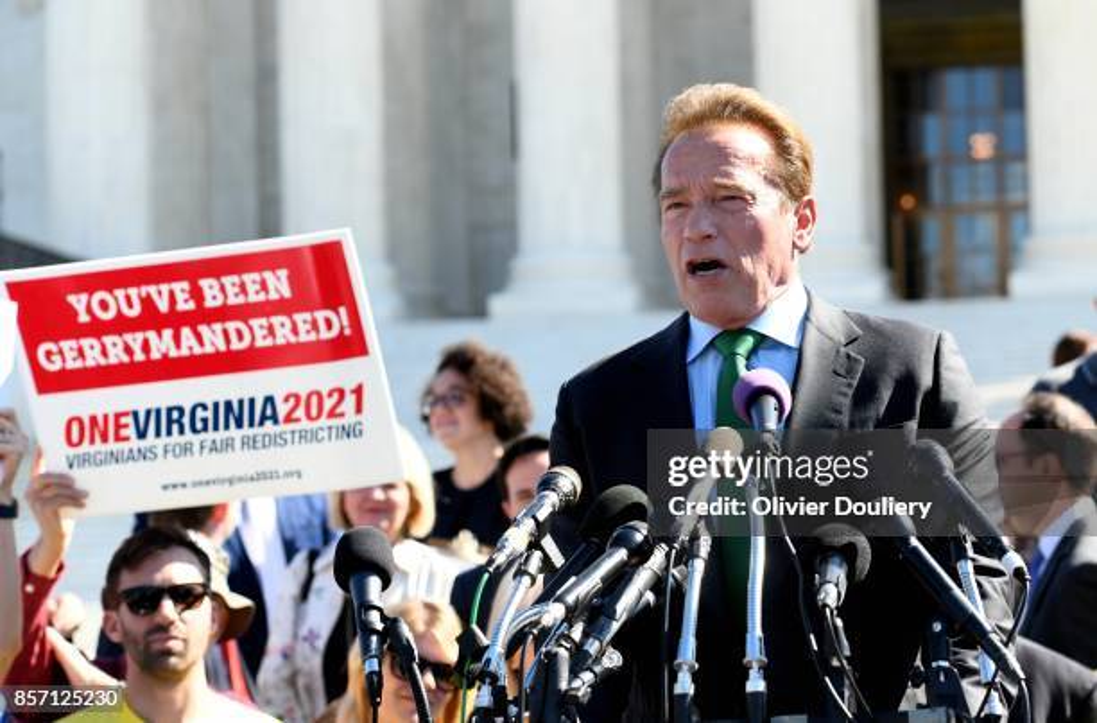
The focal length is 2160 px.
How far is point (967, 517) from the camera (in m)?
4.750
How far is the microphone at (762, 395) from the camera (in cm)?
495.3
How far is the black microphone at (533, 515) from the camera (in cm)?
490.0
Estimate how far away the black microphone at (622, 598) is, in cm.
461.7
